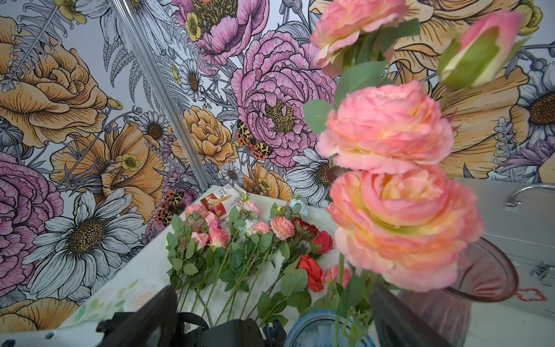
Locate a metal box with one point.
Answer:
(516, 216)

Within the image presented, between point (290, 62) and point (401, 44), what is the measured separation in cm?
23.5

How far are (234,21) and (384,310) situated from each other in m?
0.60

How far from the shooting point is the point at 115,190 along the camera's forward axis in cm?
65.5

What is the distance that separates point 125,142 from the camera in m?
0.66

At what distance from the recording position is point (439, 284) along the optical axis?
3.92 inches

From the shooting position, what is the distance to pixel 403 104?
0.11 m

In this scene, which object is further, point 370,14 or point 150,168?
point 150,168

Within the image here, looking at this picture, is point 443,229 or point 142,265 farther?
point 142,265

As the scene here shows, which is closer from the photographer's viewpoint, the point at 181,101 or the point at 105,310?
the point at 105,310

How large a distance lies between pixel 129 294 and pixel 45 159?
1.335 ft

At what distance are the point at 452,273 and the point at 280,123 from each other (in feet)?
1.78

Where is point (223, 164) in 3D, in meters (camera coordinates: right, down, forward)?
(-0.213, -0.066, 0.842)

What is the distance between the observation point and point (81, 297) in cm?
60.6

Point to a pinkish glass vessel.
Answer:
(480, 270)

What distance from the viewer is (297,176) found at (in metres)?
0.68

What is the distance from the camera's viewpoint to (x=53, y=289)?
551 mm

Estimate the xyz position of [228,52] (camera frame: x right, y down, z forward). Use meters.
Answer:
(-0.124, -0.336, 0.542)

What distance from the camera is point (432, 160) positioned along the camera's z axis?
10.2 cm
